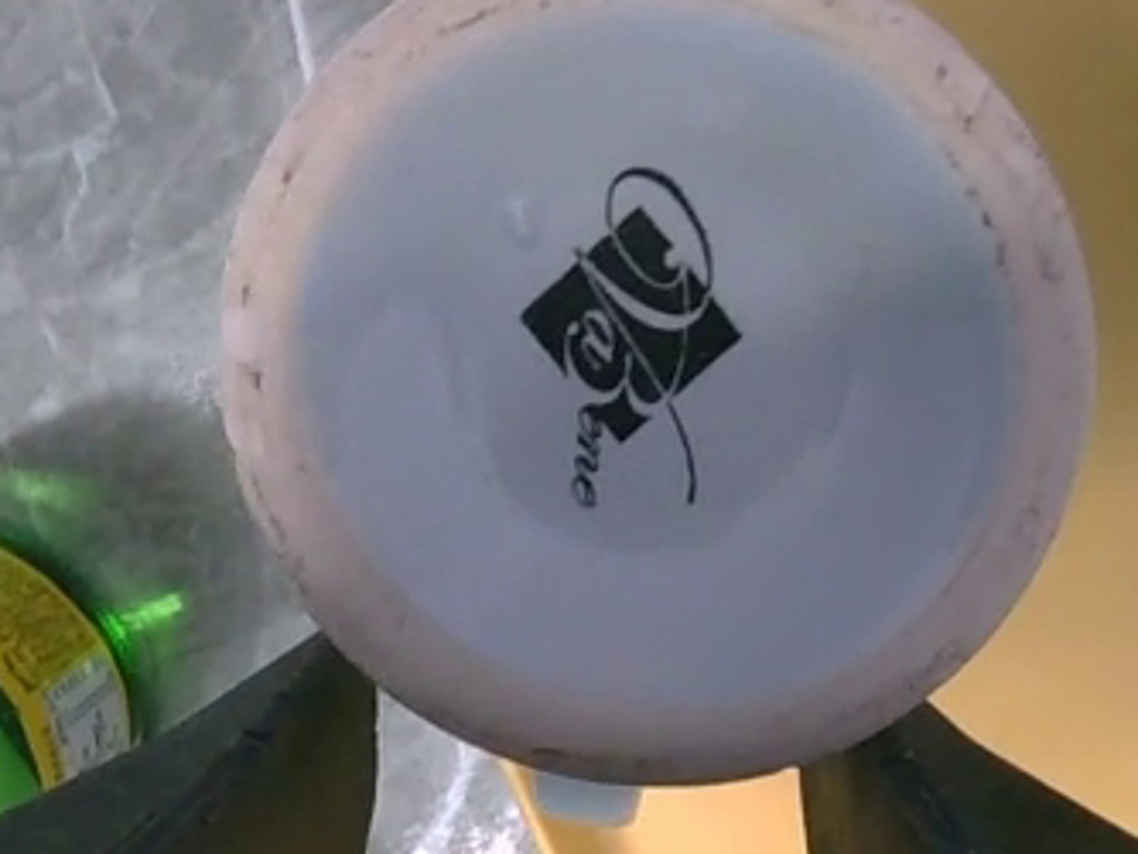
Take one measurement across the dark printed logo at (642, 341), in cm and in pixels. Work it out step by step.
Physical size ≈ 1.3 cm
Edge pixels: (561, 364), (725, 318)
Size in the image = √((725 − 561)² + (364 − 318)²) = 170 px
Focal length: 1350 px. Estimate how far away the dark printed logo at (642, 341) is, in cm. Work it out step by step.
Distance = focal length × physical size / size in the image = 1350 × 1.3 / 170 = 10.3 cm
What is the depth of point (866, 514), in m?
0.10
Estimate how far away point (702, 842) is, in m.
0.21
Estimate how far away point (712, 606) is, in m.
0.11
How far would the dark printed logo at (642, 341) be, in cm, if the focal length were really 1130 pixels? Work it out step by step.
Distance = focal length × physical size / size in the image = 1130 × 1.3 / 170 = 8.6 cm
